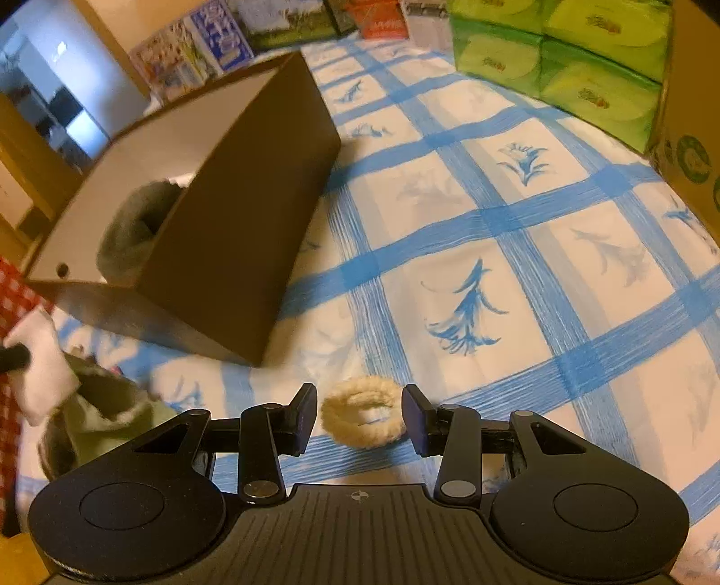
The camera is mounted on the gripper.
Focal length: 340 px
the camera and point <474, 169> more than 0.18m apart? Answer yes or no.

yes

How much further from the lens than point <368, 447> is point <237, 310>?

~0.031m

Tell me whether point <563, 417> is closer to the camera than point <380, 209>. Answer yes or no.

yes

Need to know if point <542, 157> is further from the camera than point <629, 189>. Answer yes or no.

yes

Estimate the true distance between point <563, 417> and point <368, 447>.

~0.107m

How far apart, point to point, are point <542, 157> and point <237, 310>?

~0.268m

